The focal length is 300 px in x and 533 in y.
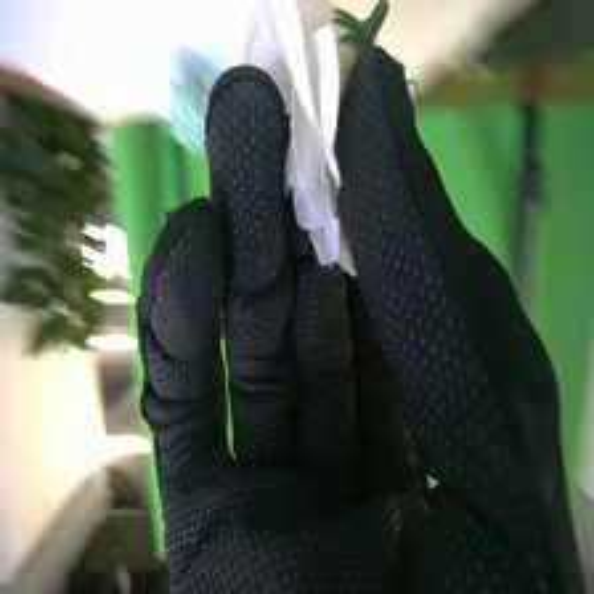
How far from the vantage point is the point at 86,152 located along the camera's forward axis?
93.02 inches

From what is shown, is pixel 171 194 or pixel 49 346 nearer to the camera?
pixel 171 194

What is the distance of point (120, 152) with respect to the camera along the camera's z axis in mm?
1170

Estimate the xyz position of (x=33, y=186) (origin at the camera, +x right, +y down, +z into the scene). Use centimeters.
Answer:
(-204.1, -46.5, 227.3)

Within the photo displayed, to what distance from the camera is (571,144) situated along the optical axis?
109.1 centimetres

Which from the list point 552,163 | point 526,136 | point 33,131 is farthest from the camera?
point 33,131

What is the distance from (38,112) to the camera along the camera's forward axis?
2.242m

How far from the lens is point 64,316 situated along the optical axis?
2.415 metres

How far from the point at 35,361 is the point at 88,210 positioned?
84.1 centimetres

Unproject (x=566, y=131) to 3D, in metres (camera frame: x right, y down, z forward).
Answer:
(0.972, -0.336, 1.085)

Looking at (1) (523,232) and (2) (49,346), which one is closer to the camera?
(1) (523,232)

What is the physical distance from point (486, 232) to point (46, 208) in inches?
116.09

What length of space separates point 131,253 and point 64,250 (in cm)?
165.1

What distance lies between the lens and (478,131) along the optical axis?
1.121 m

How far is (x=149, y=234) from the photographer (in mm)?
1218

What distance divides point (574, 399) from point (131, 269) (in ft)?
6.119

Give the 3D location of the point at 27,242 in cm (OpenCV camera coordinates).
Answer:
(-209.9, -22.7, 229.2)

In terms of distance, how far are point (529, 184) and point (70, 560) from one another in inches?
130.55

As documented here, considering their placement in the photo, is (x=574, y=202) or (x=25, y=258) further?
(x=25, y=258)

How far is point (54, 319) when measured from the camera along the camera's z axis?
94.64 inches

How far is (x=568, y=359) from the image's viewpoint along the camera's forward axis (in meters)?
1.218

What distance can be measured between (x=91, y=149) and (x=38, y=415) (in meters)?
1.327

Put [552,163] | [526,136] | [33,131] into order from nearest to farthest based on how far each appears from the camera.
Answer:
[526,136]
[552,163]
[33,131]
